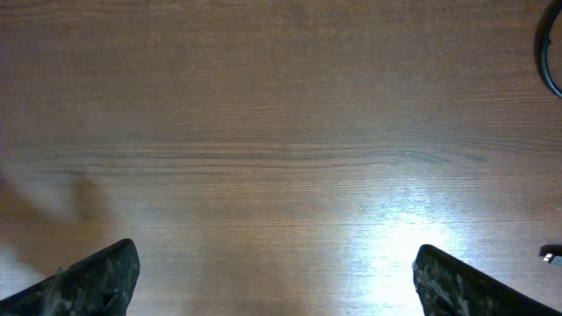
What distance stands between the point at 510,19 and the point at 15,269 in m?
0.636

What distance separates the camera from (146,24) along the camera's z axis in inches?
11.07

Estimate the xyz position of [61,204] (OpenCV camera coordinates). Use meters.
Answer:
(-0.260, 0.057, 0.339)

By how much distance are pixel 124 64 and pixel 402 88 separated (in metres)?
0.287

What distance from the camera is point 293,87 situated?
29.4cm

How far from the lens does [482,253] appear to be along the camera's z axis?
0.340 metres

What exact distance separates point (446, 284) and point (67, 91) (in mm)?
368

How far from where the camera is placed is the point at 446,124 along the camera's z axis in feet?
0.981

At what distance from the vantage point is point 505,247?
0.338 m

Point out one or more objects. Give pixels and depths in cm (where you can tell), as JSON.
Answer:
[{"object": "cables", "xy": [543, 61]}, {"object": "bare desk", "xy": [262, 132], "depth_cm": 30.7}]

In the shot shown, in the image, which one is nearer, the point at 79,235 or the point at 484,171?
the point at 484,171

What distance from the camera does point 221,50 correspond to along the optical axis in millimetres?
286

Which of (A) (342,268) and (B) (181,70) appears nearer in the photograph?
(B) (181,70)

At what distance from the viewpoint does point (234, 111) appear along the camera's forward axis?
303 millimetres

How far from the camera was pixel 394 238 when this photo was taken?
1.109 feet

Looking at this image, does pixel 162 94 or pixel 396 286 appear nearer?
pixel 162 94

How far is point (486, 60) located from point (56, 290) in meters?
0.359

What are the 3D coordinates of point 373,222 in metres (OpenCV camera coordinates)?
(0.111, 0.077, 0.333)
